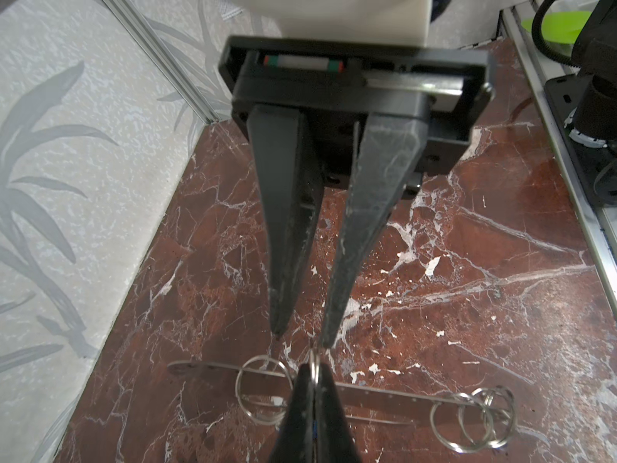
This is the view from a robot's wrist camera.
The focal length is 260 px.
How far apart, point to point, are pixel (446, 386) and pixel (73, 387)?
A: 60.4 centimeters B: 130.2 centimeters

A: 60.4 centimeters

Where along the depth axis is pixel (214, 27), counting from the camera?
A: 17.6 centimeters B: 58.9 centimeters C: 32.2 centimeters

B: 58.9 centimeters

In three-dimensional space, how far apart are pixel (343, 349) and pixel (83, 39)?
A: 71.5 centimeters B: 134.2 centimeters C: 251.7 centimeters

A: 71.5 centimeters

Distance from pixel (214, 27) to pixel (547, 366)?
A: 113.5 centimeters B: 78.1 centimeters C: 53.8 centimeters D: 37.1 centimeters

B: 78.1 centimeters

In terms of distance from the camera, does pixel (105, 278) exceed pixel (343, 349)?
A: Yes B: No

A: Yes

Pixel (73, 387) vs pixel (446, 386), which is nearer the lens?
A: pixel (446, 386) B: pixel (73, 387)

A: pixel (446, 386)

